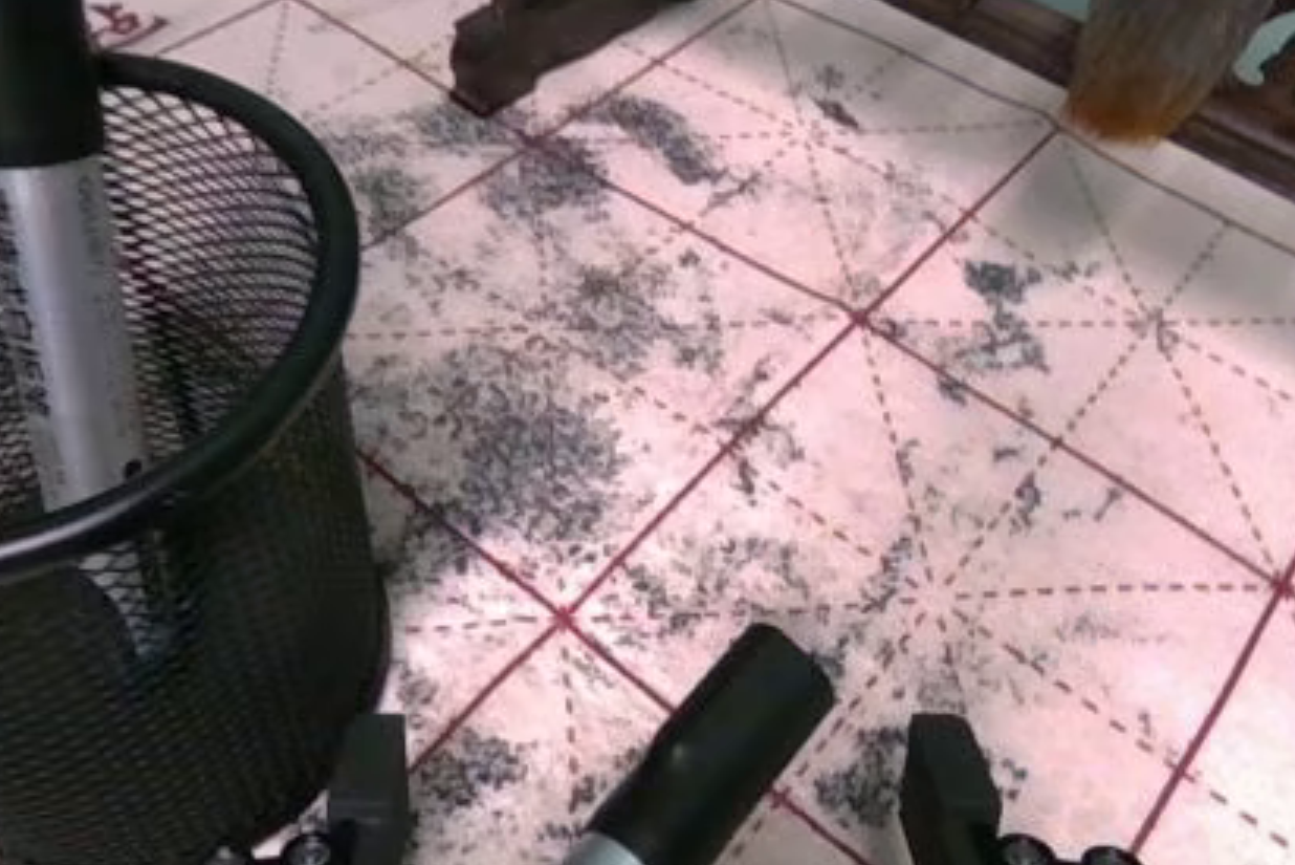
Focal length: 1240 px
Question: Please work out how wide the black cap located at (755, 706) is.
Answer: About 2.0 cm.

